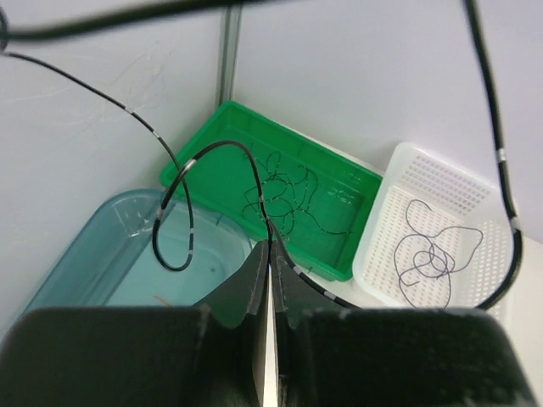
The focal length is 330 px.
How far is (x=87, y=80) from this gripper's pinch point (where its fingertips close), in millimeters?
336

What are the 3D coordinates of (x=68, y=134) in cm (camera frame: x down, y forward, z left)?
(-8.9, 38.2, 21.9)

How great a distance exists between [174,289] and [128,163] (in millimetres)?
217

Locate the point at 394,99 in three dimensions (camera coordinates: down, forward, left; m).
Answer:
(-0.210, 0.611, -0.247)

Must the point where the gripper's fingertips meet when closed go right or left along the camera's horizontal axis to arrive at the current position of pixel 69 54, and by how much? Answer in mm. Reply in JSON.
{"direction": "left", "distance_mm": 189}

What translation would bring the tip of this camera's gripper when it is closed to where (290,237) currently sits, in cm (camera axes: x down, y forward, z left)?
(3.1, 48.1, -5.5)

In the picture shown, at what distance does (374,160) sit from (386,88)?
18.5 cm

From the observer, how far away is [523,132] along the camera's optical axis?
55.9 cm

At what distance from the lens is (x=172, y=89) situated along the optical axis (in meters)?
0.555

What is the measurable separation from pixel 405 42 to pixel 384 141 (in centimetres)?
21.0

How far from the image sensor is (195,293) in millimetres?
554

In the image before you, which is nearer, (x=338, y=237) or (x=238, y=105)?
(x=338, y=237)

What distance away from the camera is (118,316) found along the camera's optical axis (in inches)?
1.36

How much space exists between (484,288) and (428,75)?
0.383 m

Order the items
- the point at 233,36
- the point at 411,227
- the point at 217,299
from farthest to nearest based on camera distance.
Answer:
the point at 411,227 → the point at 233,36 → the point at 217,299

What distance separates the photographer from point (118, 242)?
21.94 inches

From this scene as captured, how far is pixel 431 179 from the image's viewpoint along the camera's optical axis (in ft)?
2.271

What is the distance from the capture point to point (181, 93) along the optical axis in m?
0.588

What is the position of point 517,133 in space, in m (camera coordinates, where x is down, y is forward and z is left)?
(-0.139, 0.565, -0.448)

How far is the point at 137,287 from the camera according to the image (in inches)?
21.49

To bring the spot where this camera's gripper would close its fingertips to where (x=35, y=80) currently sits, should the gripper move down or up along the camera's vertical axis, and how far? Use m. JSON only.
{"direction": "up", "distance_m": 0.141}

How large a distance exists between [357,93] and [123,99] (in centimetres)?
41.8

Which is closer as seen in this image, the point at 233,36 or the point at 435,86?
the point at 435,86

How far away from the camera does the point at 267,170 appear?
2.296 feet

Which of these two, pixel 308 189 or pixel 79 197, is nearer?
pixel 79 197

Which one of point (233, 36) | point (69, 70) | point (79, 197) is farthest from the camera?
point (233, 36)

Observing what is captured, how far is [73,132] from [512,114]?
0.662 meters
